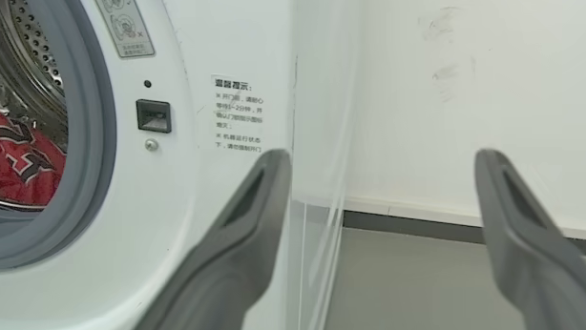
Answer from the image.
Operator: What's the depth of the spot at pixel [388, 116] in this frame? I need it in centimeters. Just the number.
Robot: 94.8
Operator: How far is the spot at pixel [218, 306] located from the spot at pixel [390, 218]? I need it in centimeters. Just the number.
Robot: 99.1
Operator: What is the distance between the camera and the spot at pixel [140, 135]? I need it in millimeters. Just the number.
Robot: 357
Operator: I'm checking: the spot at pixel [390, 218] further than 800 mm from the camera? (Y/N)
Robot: Y
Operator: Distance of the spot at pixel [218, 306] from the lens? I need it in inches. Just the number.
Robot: 3.2
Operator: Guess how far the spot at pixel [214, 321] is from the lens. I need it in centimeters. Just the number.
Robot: 7.8
